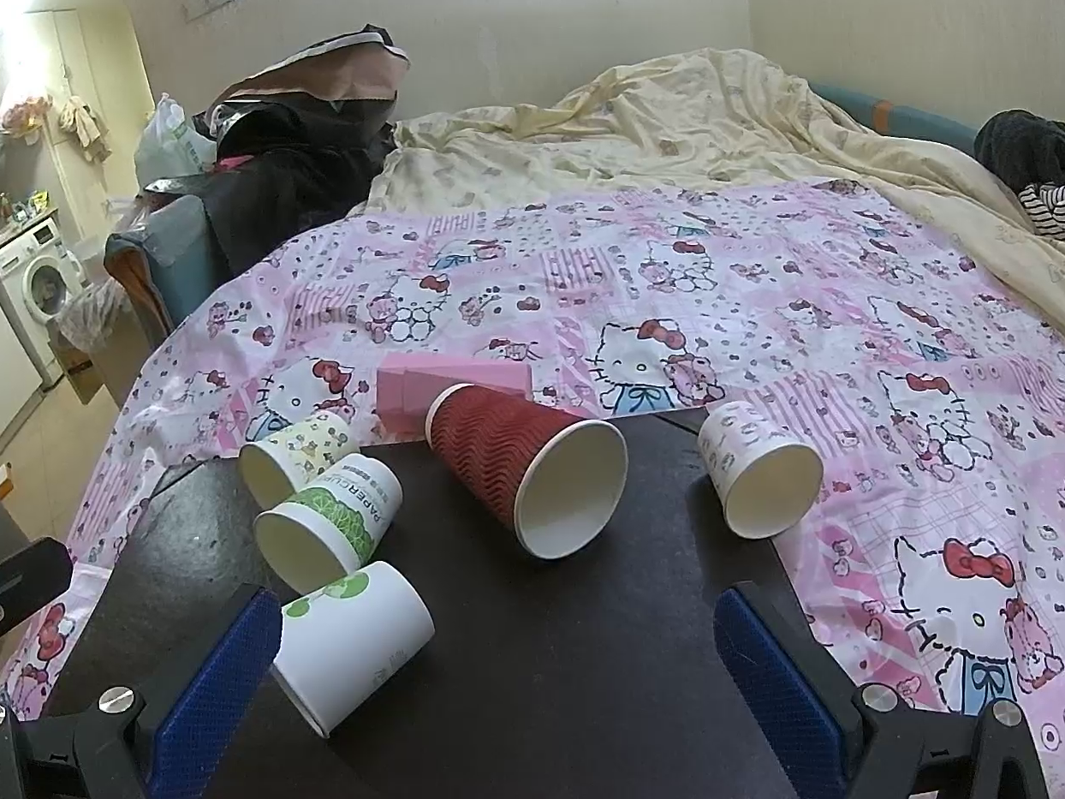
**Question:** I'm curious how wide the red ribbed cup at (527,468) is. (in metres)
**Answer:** 0.073 m

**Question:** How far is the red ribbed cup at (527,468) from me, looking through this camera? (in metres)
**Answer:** 0.273 m

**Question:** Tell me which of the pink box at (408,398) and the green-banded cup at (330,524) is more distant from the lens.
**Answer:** The pink box

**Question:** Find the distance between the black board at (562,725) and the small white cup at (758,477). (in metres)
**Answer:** 0.175 m

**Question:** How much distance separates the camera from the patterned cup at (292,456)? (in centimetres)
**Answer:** 33.7 cm

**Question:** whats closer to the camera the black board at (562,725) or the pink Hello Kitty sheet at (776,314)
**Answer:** The black board

